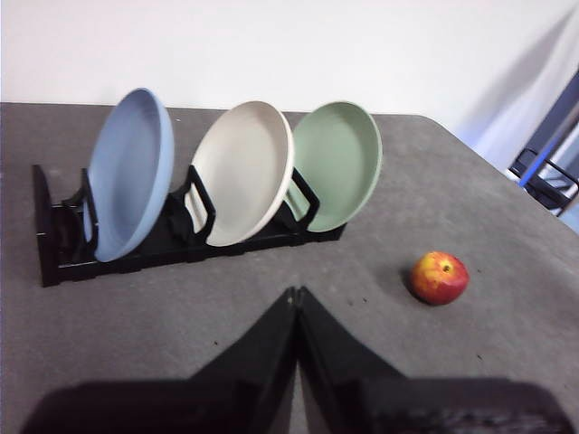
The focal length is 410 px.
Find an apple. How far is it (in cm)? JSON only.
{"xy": [439, 276], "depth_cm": 56.2}
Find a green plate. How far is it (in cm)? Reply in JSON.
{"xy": [336, 137], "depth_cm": 63.4}
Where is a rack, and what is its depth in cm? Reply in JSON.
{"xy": [172, 243], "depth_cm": 54.0}
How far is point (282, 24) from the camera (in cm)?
81.7
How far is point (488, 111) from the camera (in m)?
1.345
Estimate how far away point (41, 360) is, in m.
0.390
